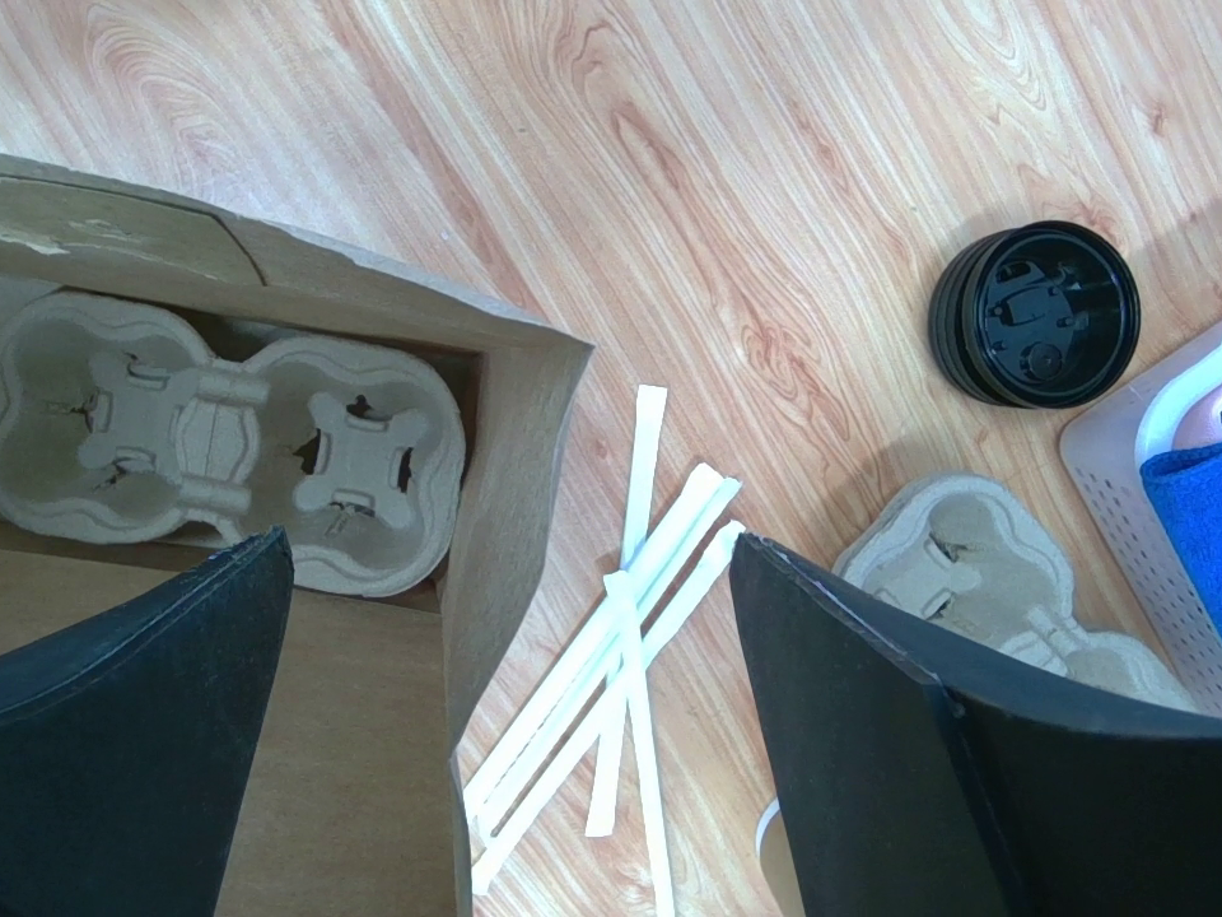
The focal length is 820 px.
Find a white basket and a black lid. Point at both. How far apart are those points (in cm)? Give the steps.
White basket: at (1119, 434), depth: about 38.0 cm
Black lid: at (1035, 301), depth: about 40.7 cm
Gap in the image plane: about 7.1 cm
Depth gap = 40.7 - 38.0 = 2.7 cm
Straight-line distance = sqrt(gap in the image plane^2 + depth gap^2) = sqrt(7.1^2 + 2.7^2) = 7.6 cm
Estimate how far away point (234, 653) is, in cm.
12.0
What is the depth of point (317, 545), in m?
0.366
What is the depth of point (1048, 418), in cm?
45.0
